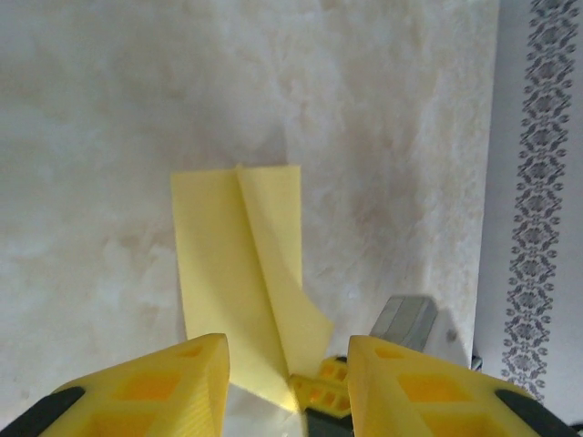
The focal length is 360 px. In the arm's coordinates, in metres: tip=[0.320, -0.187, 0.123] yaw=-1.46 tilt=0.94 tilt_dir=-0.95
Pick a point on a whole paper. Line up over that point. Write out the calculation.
Whole paper: pixel (232, 264)
Spot straight below the gripper: (109, 288)
Gap right in the picture ~ 0.073 m
Gap up in the picture ~ 0.002 m
Picture right, in the arm's axes = (cos(yaw), sin(yaw)) = (cos(-1.46), sin(-1.46)) = (0.111, -0.994)
Picture up, in the arm's axes = (-sin(yaw), cos(yaw)) = (0.994, 0.111)
Move = gap right * picture right + gap up * picture up = 0.073 * (0.111, -0.994) + 0.002 * (0.994, 0.111) = (0.010, -0.072) m
Target = tip + move = (0.320, -0.187) + (0.010, -0.072) = (0.330, -0.259) m
Distance to move = sqrt(0.010**2 + (-0.072)**2) = 0.073 m
Lined up before moving (within 0.02 m)? 0.073 >= 0.02, so no
